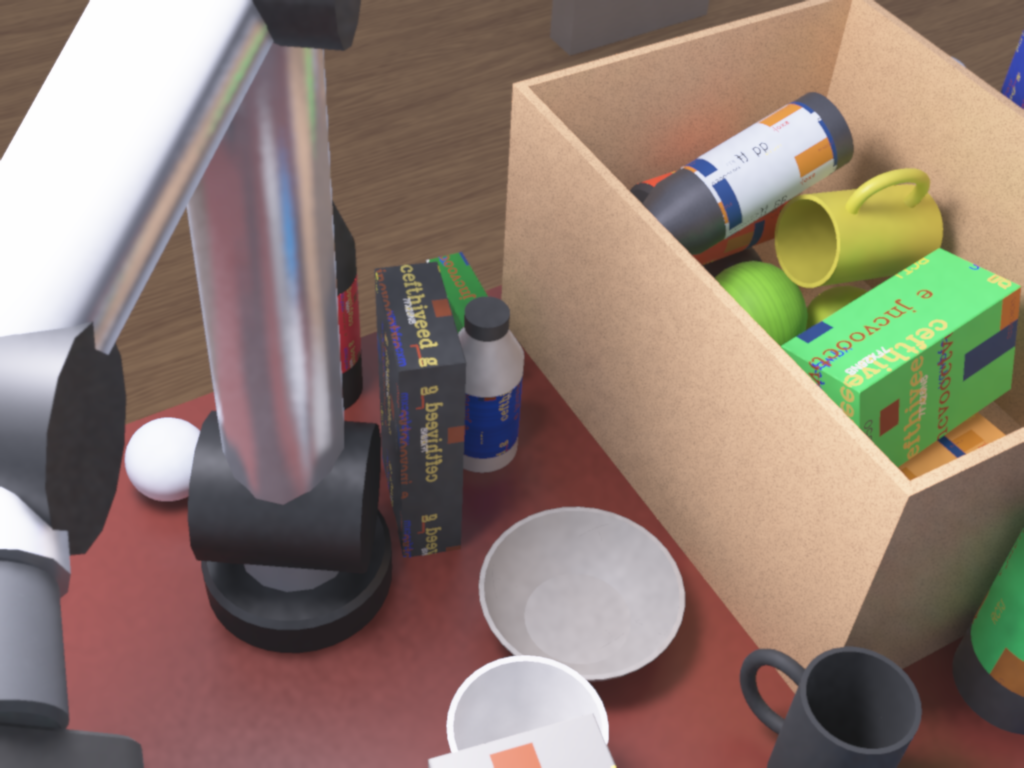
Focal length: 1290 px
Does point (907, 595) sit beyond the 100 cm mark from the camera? nope
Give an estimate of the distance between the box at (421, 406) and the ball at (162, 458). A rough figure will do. Estimated: 20 cm.
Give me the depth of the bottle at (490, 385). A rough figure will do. The depth is 86 cm.
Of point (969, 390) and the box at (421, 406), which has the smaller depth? Looks like the box at (421, 406).
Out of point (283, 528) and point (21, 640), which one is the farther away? point (283, 528)
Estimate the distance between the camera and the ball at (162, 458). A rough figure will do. It's roughly 85 cm from the lens.
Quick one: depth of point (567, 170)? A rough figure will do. Its depth is about 85 cm.
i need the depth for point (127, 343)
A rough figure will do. Close to 195 cm.
